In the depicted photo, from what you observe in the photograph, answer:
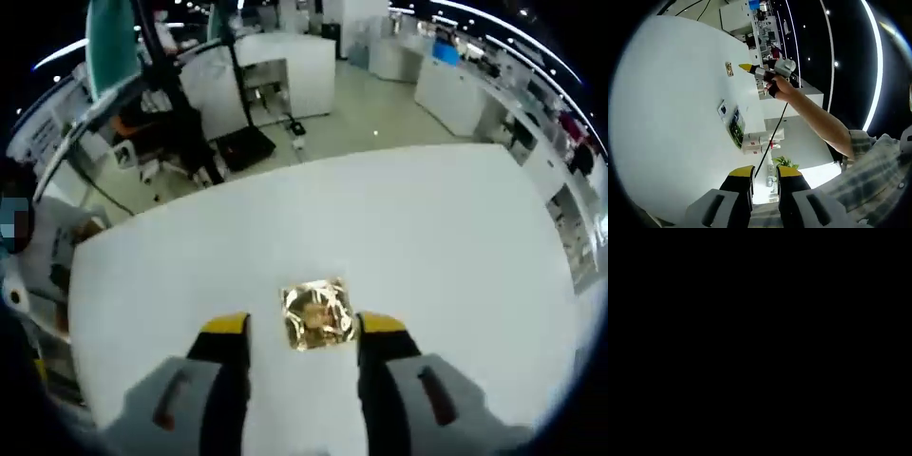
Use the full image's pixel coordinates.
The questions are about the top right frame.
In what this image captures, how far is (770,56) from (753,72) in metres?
4.57

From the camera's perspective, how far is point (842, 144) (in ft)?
0.82

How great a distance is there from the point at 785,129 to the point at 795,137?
48.2cm

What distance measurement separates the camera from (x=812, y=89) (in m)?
2.97

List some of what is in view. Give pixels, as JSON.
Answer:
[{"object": "table", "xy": [665, 118]}]

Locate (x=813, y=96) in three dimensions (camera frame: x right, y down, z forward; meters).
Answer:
(1.465, -0.725, 2.701)

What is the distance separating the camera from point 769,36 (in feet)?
13.06

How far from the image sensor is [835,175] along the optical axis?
75.78 inches

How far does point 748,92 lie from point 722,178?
1.842ft

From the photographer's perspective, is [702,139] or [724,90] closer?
[702,139]

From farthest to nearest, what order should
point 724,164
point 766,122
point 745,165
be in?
point 766,122 → point 745,165 → point 724,164

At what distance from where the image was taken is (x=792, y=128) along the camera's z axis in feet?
11.34

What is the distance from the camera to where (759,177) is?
2.085ft

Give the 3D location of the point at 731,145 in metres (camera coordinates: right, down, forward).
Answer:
(-0.114, 0.085, 0.324)

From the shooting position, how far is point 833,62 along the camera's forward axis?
5.814 feet

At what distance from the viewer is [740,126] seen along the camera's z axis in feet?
1.40

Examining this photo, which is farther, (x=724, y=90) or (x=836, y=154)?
(x=836, y=154)

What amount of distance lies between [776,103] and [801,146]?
4.958 feet
